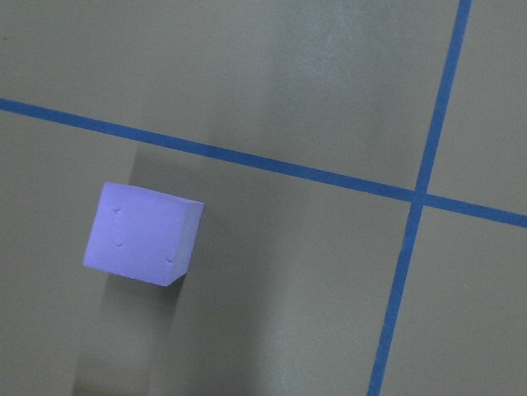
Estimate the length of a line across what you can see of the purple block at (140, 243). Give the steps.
Physical size ≈ 5.6 cm
Opposite edges: (132, 277), (153, 192)
Apparent size = √((153 - 132)² + (277 - 192)²) = 88 px
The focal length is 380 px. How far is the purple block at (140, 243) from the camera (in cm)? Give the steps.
Distance from the camera = focal length × physical size / apparent size = 380 × 5.6 / 88 = 24.2 cm
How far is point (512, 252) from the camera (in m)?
0.301
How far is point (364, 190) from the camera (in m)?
0.302
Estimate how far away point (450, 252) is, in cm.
30.2
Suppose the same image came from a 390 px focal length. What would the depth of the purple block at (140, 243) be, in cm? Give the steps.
Distance from the camera = focal length × physical size / apparent size = 390 × 5.6 / 88 = 24.8 cm
